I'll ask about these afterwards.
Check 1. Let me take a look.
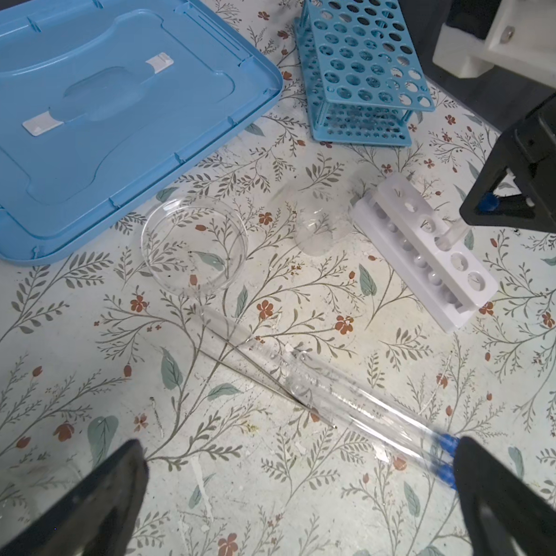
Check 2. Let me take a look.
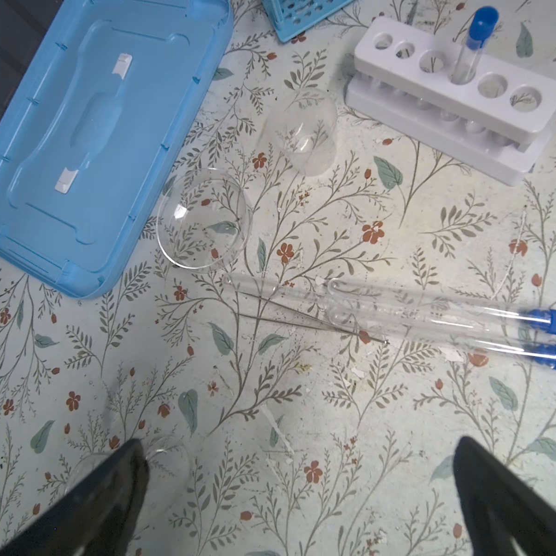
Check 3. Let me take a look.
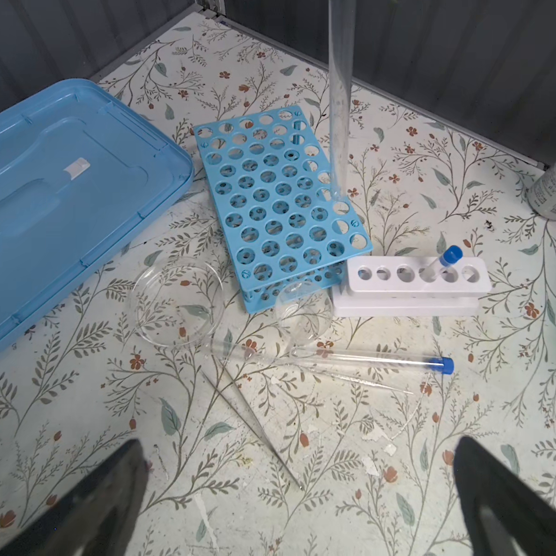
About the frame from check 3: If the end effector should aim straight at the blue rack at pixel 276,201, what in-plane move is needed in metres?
That's 0.018 m to the left and 0.011 m up.

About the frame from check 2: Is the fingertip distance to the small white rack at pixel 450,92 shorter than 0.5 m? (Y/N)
Y

